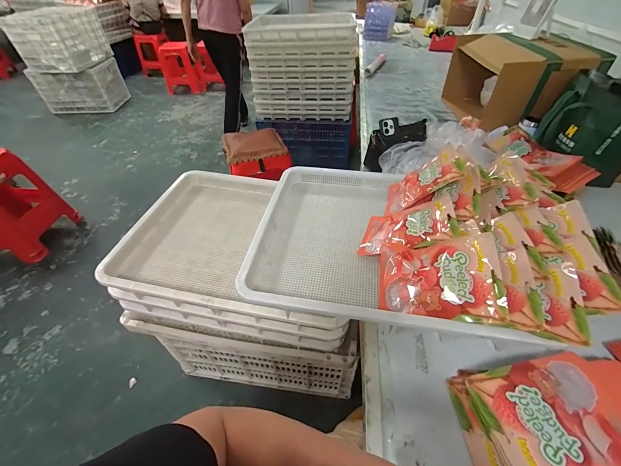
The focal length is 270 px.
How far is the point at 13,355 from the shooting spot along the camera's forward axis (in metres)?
1.23

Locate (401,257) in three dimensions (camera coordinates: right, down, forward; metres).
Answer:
(0.192, 0.053, 0.579)

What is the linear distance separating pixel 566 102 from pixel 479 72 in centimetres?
59.9

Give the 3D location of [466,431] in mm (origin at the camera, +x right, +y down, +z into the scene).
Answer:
(246, 313, 433)

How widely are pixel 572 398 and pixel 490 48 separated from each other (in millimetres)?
1490

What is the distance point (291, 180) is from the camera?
893 mm

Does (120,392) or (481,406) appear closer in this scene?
(481,406)

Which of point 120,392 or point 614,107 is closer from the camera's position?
point 614,107

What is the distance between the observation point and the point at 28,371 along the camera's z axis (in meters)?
1.18

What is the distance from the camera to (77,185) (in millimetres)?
2134

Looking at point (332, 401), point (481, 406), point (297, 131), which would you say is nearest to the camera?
point (481, 406)

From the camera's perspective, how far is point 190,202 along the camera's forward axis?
0.96 meters

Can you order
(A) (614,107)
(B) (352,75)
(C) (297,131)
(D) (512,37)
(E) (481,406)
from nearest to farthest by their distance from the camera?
(E) (481,406) < (A) (614,107) < (D) (512,37) < (B) (352,75) < (C) (297,131)

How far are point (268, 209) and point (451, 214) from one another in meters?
0.44

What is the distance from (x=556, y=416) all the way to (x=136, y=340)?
146.2cm

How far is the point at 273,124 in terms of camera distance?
2025mm

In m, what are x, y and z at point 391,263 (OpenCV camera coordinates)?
(0.173, 0.066, 0.587)

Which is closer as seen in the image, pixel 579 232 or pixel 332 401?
pixel 579 232

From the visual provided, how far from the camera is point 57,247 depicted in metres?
1.67

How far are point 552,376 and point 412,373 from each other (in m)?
0.23

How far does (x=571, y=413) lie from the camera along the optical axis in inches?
16.83

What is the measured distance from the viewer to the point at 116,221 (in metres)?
1.93

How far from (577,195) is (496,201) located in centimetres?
41.4
